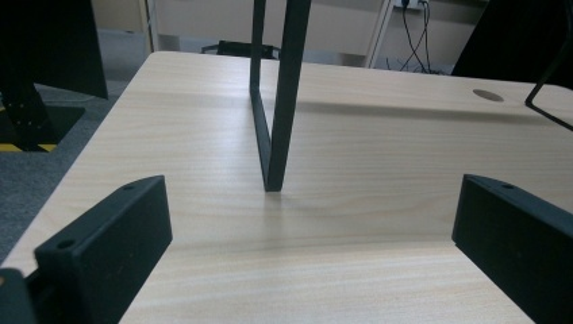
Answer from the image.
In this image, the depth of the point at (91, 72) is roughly 115 centimeters.
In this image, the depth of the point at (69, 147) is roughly 111 centimeters.
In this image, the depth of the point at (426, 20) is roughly 155 centimeters.
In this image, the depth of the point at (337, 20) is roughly 150 centimeters.
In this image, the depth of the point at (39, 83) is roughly 119 centimeters.
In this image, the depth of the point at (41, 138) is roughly 113 centimeters.
